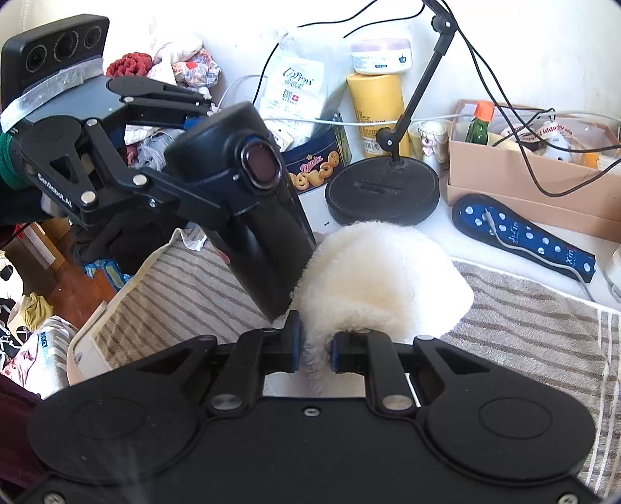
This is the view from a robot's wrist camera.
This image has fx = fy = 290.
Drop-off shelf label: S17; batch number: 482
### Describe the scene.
A black gripper holds a fluffy white cloth above a striped towel on a cluttered table, with another black robotic gripper at the left. Behind them are a black stand, a yellow container, a cardboard box of small items and a blue item with white dots. Clothes and other things are piled up on the left.

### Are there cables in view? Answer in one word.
Yes

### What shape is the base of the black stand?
Round and flat

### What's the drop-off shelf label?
The drop-off shelf label is S17.

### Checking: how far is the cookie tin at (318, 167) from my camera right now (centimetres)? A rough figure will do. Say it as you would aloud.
Forty-five centimetres

